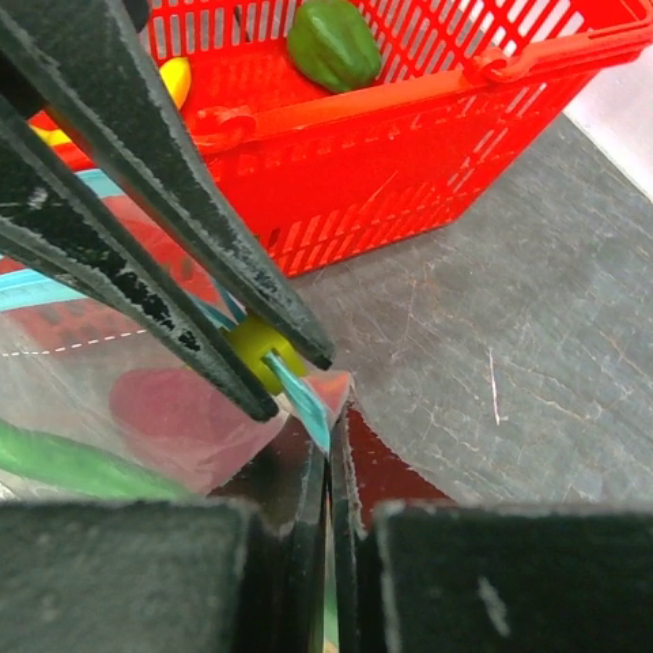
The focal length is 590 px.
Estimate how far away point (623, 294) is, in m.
0.57
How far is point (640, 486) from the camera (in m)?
0.49
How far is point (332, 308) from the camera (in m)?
0.50
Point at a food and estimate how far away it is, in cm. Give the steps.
Position in the image: (332, 46)
Opposite edges: (289, 46), (377, 46)
Apparent size = 377 - 289 = 88 px
Real size: about 8.5 cm
Depth = focal length * real size / apparent size = 590 * 8.5 / 88 = 57.0 cm
